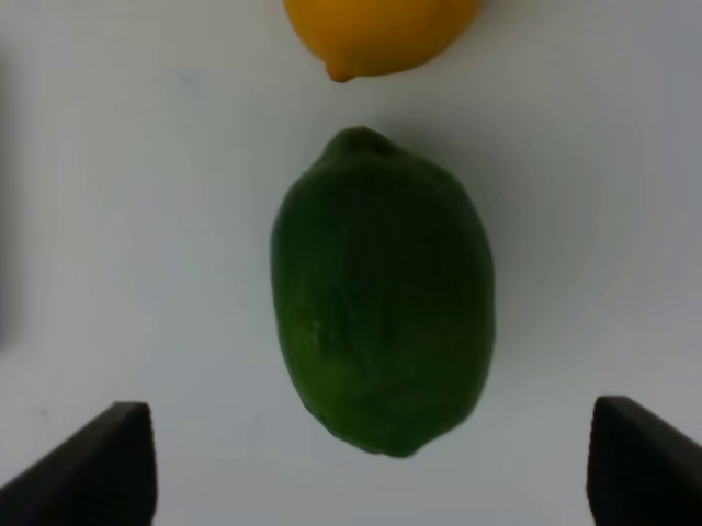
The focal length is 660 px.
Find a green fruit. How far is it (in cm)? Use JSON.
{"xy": [384, 282], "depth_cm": 16.4}
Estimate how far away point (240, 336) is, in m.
0.239
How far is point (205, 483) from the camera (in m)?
0.256
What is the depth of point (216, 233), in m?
0.230
